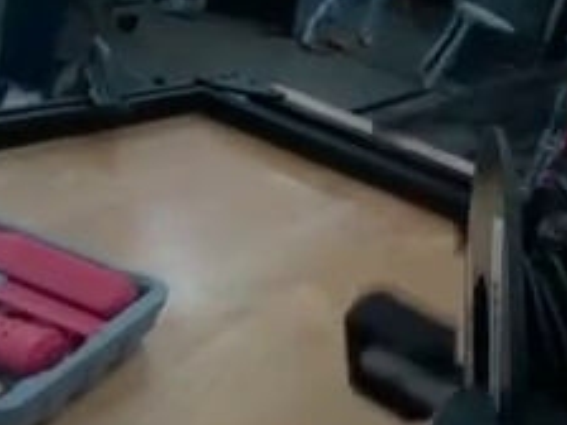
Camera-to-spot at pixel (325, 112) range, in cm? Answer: 79.3
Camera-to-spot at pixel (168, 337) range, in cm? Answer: 39.8
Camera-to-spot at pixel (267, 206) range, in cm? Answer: 57.4
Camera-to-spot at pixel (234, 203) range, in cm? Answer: 56.5
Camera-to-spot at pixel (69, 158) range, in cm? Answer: 57.2
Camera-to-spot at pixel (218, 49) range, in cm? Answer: 392.6
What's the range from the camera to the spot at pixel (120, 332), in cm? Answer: 34.8
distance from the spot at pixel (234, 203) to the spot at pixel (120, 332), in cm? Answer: 22.6
